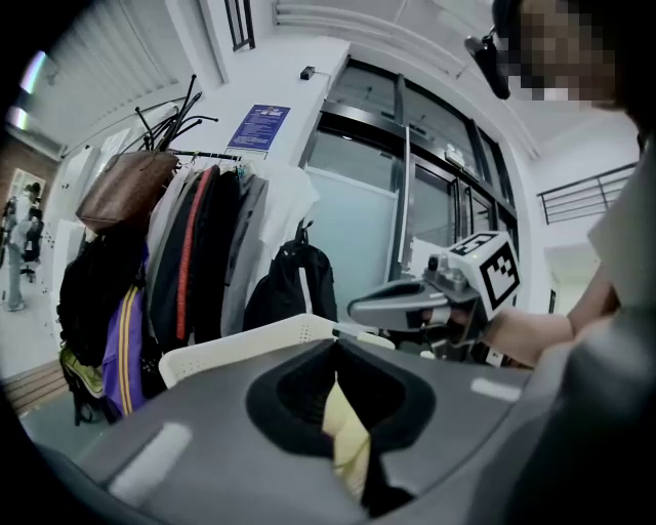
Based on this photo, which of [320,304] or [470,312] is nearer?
[470,312]

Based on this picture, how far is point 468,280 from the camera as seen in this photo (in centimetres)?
12.7

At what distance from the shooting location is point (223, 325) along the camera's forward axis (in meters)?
0.437

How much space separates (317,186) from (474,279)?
1308 millimetres

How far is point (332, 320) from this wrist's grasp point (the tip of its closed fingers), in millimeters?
475

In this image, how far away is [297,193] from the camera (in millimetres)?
669

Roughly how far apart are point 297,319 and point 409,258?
1.193 metres

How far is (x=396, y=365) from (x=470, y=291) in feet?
0.399

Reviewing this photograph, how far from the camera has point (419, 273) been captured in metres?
1.294

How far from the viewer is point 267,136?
79.7 cm

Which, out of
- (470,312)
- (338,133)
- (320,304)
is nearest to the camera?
(470,312)

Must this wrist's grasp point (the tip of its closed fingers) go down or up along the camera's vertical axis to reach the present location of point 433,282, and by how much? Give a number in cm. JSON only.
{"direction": "up", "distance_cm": 2.7}

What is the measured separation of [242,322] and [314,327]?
0.280 m

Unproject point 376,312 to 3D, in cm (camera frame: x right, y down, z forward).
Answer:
(4.6, 5.2, 15.0)

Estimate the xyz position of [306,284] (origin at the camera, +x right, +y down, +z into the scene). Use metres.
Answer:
(-0.102, 0.095, 0.621)

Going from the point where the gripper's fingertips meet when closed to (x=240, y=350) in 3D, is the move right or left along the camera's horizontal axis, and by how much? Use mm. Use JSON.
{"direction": "left", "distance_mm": 165}

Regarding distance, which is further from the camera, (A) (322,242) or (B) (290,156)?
(A) (322,242)

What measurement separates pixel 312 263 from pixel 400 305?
526 mm

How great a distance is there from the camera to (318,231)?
120.1cm

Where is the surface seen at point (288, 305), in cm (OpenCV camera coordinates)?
(-13.2, 13.3, 45.0)

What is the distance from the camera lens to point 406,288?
0.631 feet

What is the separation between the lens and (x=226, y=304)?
0.452m

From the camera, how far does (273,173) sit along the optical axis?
671 millimetres

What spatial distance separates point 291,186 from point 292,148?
39.6 centimetres

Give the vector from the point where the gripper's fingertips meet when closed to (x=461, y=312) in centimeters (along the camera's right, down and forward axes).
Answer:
(12.3, -0.2, 1.5)

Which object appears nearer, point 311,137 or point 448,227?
point 311,137

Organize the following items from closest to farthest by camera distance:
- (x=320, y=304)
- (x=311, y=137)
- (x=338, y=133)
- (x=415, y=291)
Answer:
(x=415, y=291) → (x=320, y=304) → (x=311, y=137) → (x=338, y=133)
